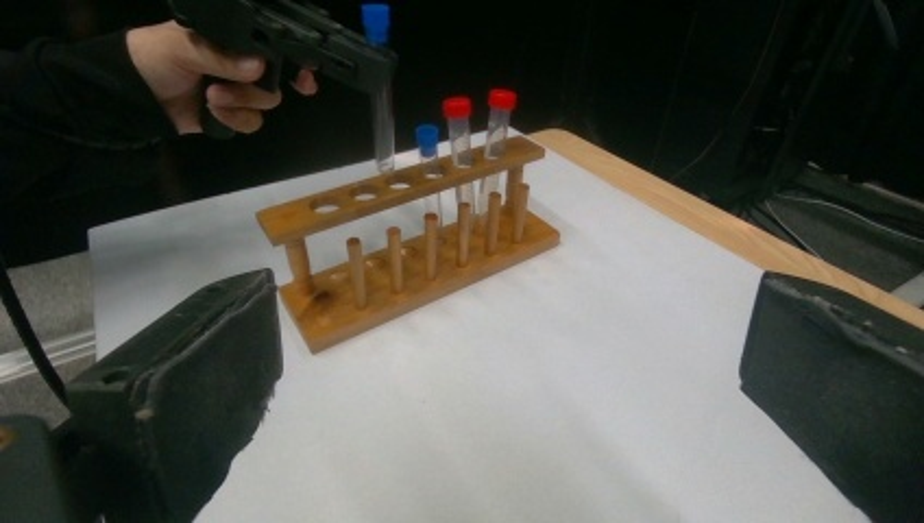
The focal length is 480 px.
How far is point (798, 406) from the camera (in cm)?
7.7
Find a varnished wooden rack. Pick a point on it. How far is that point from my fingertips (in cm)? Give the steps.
Where the fingertips would meet: pixel (498, 288), depth ≈ 11.2 cm
Varnished wooden rack: pixel (341, 299), depth ≈ 35.9 cm
Ahead = object depth − fingertip depth = 35.9 − 11.2 = 24.7 cm
Right of the fingertips ≈ -9.9 cm
Down from the fingertips ≈ 2.3 cm
Total distance = √(ahead² + right² + down²) = √(24.7² + (-9.9)² + 2.3²) = 26.7 cm
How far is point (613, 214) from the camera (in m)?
0.487
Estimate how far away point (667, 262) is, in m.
0.425
